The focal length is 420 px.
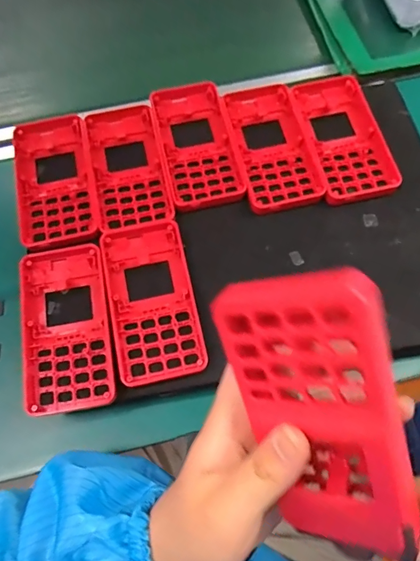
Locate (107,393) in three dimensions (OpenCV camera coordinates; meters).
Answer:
(-0.073, 0.080, 0.291)

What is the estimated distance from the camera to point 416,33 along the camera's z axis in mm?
468

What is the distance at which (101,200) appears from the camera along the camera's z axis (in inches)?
14.12

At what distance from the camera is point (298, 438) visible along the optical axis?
6.48 inches

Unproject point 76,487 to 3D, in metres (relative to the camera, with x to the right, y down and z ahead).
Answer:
(-0.074, 0.115, 0.226)

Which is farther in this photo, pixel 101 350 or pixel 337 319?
pixel 101 350

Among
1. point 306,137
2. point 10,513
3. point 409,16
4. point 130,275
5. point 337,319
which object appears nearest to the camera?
point 337,319

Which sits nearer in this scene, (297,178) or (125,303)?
(125,303)

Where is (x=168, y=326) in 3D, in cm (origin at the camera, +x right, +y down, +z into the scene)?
(-3.1, 3.5, 31.4)

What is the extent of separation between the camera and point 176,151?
38.2 cm

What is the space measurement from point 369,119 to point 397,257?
0.130 m

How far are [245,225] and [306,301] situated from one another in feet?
0.681

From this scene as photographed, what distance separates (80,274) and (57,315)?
0.036m

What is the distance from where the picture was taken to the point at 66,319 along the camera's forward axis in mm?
325

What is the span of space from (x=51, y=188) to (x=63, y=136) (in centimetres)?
5.5

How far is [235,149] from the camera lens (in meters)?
0.370

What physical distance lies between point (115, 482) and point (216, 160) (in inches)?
10.56

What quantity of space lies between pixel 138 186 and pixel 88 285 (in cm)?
9.8

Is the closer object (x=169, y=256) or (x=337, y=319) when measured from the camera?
(x=337, y=319)

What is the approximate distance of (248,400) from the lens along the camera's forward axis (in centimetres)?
17.9

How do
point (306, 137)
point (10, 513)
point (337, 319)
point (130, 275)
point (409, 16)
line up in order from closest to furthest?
1. point (337, 319)
2. point (10, 513)
3. point (130, 275)
4. point (306, 137)
5. point (409, 16)

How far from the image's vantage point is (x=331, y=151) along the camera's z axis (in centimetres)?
37.6

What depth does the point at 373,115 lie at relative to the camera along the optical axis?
38.8 centimetres
